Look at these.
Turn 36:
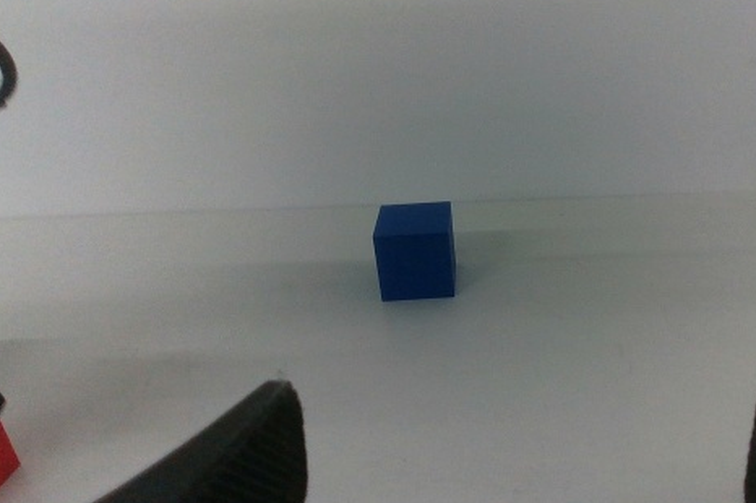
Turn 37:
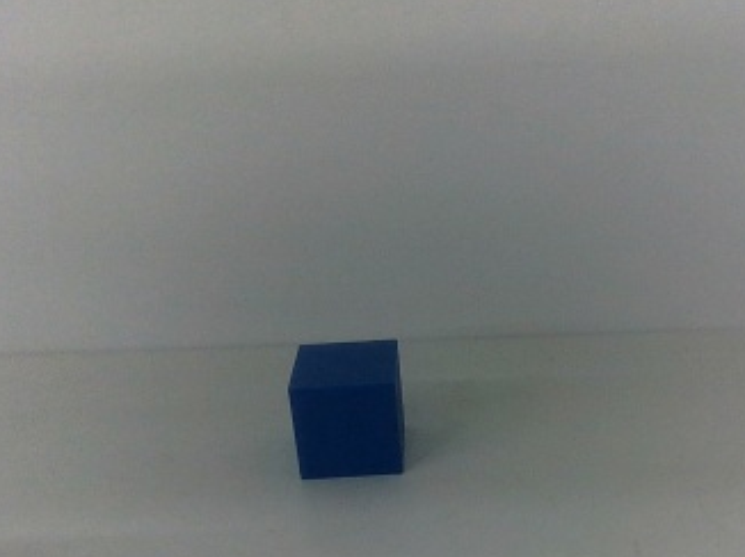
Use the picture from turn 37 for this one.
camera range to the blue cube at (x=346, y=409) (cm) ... 49.0
